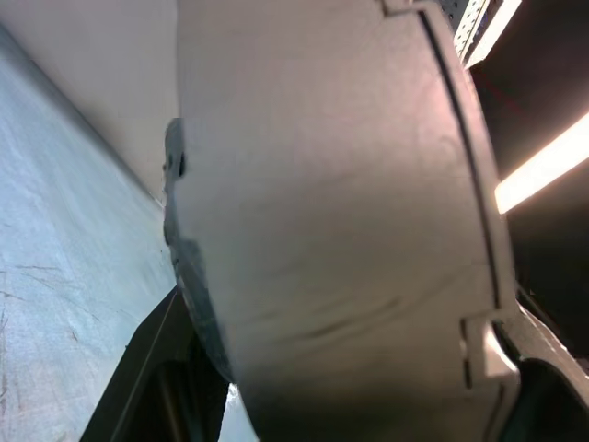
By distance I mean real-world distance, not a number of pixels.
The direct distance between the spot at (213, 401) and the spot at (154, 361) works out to 0.017 metres.
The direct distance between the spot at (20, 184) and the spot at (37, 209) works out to 0.022 metres.
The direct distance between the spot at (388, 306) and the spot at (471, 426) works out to 0.026 metres.
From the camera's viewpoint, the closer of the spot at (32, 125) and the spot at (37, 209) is the spot at (37, 209).
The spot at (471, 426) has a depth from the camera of 0.061 metres.
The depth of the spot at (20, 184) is 0.266 metres.
